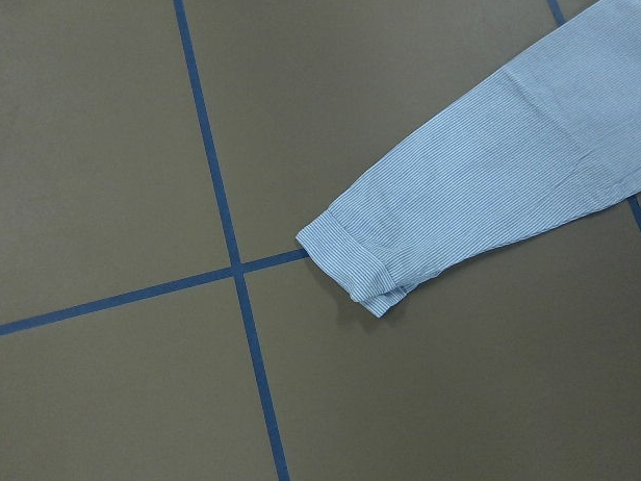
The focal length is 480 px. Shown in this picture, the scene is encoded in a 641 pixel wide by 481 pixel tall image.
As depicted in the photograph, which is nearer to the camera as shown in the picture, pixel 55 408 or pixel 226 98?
pixel 55 408

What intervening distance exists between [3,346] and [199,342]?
18.9cm

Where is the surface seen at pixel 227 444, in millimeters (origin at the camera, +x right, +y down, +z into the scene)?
(-85, 186, 442)

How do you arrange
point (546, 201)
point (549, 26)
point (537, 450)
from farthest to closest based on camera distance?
point (549, 26)
point (546, 201)
point (537, 450)

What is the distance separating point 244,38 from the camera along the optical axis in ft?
1.73

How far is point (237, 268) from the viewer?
47.6 cm

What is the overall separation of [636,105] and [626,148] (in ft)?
0.17

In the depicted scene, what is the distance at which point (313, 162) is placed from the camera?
1.631ft

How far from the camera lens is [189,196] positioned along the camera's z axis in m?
0.49

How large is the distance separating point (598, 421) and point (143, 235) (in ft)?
1.53

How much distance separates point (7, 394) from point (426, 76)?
520mm

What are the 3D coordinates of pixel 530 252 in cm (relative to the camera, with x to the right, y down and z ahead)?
(20.6, 1.2, 47.5)

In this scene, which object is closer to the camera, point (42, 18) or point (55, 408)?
point (55, 408)

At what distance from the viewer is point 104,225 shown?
1.595 feet

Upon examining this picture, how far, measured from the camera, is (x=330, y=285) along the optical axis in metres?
0.47

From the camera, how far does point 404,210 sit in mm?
486

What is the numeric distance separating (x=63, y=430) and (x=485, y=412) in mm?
389

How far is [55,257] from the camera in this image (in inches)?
18.89

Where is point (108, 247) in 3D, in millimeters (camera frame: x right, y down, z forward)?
(-210, 7, 481)

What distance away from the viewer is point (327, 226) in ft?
1.57

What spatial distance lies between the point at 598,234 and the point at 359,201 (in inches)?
9.40

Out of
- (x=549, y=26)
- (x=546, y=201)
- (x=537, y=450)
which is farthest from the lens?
(x=549, y=26)
